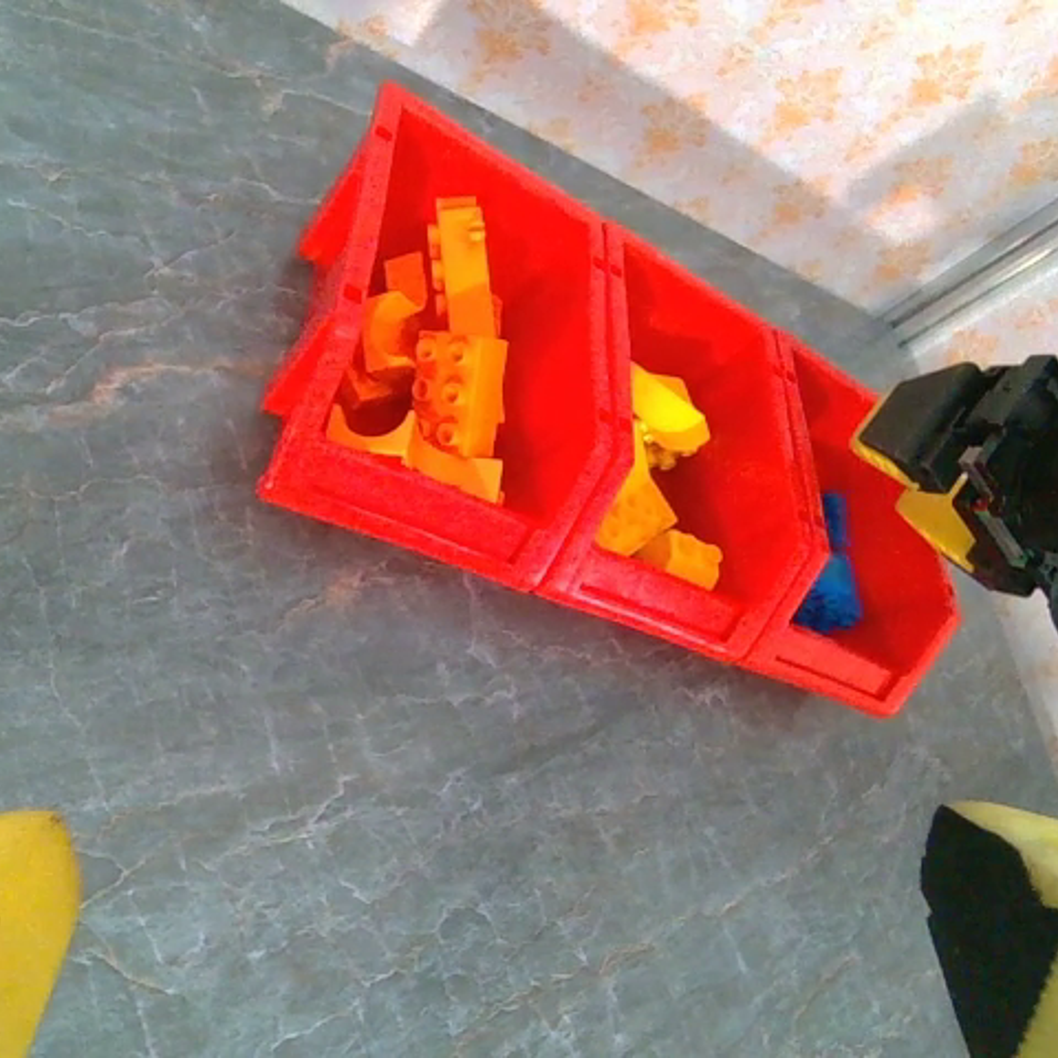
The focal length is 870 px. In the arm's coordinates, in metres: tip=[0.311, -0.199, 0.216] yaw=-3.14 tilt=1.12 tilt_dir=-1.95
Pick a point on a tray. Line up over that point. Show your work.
Tray: at (428, 525)
Where the gripper would land: (55, 969)
Error right in the image ≈ 0.089 m
Error up in the image ≈ 0.154 m
Image right, in the arm's axes = (cos(yaw), sin(yaw)) = (cos(-3.14), sin(-3.14)) = (-1.000, -0.002)
Image up, in the arm's axes = (-sin(yaw), cos(yaw)) = (0.002, -1.000)
Move = error right × image right + error up × image up = 0.089 × (-1.000, -0.002) + 0.154 × (0.002, -1.000) = (-0.089, -0.154) m
Goal = tip + move = (0.311, -0.199) + (-0.089, -0.154) = (0.222, -0.353) m
Distance to move = √((-0.089)² + (-0.154)²) = 0.178 m
Lined up to begin with (within 0.02 m)? 0.178 ≥ 0.02, so no
